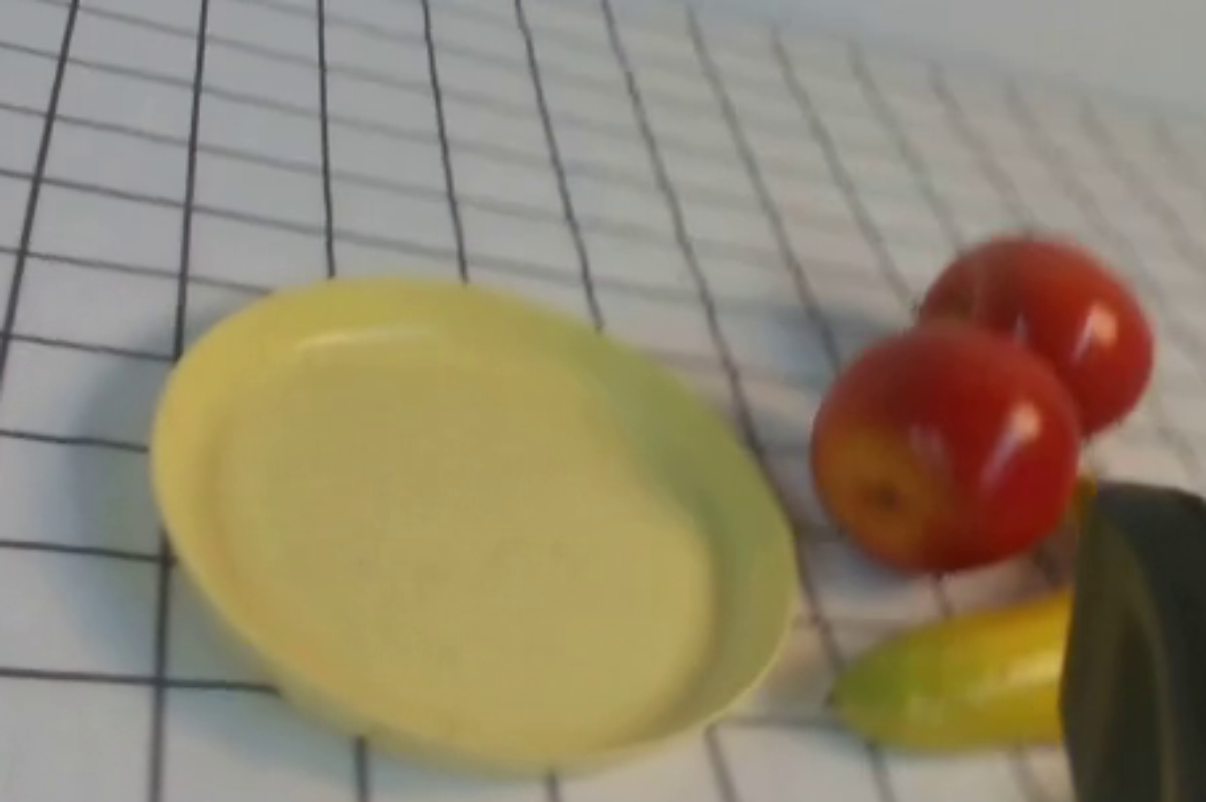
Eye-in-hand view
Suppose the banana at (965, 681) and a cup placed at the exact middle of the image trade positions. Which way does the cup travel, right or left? right
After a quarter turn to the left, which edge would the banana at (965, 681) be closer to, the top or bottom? top
